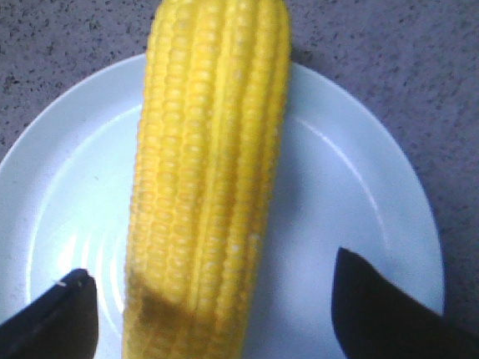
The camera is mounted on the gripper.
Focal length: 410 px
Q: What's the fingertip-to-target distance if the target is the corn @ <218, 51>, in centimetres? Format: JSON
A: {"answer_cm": 7.4}
